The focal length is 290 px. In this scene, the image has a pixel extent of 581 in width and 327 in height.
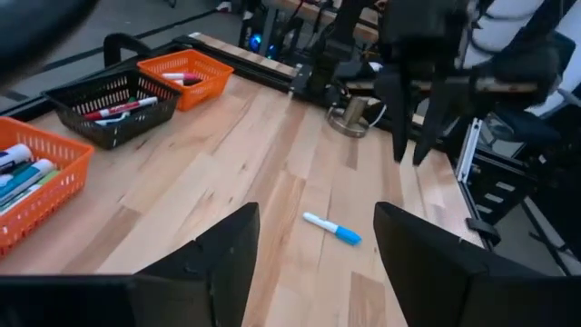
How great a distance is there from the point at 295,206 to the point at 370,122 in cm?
36.0

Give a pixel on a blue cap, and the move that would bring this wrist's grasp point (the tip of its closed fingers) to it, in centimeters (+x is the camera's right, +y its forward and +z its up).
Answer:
(347, 236), offset (6.6, 30.0, -7.9)

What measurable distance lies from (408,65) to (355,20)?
39.5 cm

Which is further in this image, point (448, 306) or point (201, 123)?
point (201, 123)

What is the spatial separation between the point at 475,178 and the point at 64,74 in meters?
2.468

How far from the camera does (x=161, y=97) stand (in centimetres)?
50.3

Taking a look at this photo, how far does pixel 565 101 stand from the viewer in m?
2.354

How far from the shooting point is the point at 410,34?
232 millimetres

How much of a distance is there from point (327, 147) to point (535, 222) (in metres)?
2.525

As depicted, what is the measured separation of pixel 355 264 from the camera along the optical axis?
386mm

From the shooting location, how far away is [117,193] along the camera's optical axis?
0.367m

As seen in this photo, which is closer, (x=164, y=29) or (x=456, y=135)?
(x=456, y=135)

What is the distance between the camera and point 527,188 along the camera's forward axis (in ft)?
2.410

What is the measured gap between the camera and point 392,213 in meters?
0.095

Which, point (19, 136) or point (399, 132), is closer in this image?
point (399, 132)

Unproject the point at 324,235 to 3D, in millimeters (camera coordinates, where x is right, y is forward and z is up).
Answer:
(45, 411, -97)

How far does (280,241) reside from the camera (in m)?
0.382

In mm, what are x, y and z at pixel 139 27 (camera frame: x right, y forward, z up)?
(-1563, 2974, 1413)
